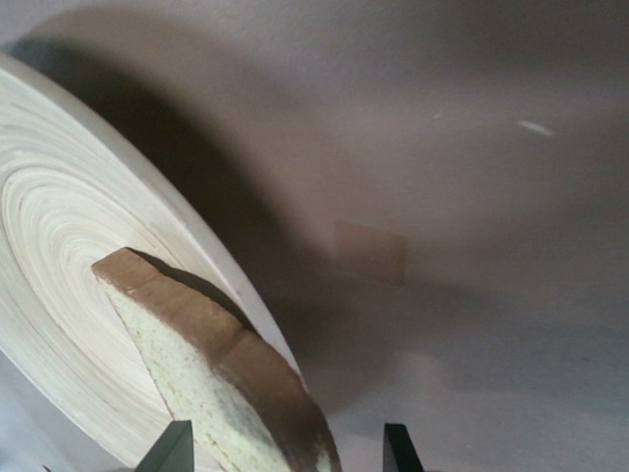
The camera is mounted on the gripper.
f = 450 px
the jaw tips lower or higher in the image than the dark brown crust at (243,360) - lower
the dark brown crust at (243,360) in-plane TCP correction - left by 0.02 metres / up by 0.03 metres
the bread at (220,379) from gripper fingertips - 0.04 metres
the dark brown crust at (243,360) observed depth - 0.15 metres
